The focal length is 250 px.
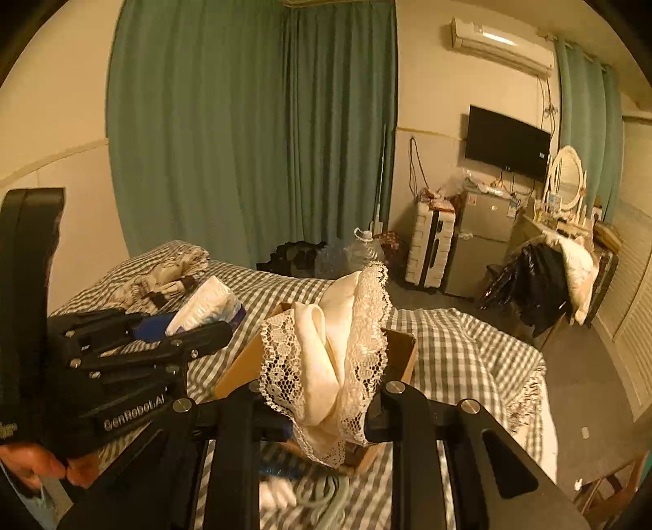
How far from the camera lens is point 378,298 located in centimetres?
9.5

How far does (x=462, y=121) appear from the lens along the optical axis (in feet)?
4.78

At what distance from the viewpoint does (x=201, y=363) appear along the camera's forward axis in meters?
0.39

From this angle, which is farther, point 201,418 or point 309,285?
point 309,285

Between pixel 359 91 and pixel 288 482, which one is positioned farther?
pixel 359 91

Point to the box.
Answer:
(404, 359)

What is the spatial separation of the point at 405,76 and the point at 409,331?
2.01 m

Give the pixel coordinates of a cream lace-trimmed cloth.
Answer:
(338, 347)

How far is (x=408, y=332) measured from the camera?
404 millimetres

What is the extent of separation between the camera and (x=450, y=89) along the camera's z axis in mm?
1365

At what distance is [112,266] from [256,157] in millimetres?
1288

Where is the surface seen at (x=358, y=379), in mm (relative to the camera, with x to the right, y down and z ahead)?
(11, 35, 77)

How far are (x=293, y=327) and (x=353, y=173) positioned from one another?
6.996 feet

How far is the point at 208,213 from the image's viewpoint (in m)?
1.32

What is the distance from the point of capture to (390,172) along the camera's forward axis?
74.18 inches

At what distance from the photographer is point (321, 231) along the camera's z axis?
7.780ft

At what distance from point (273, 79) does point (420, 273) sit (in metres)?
1.92

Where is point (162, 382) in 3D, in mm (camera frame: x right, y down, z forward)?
(-74, 49, 88)

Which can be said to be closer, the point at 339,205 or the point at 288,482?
the point at 288,482
